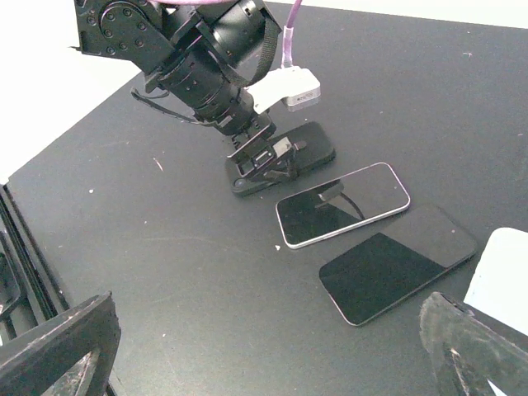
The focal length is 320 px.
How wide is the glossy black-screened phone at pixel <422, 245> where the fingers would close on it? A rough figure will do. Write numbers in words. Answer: seven centimetres
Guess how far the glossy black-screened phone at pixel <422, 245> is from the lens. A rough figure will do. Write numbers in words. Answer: thirty-two centimetres
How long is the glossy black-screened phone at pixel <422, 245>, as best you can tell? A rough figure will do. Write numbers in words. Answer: fifteen centimetres
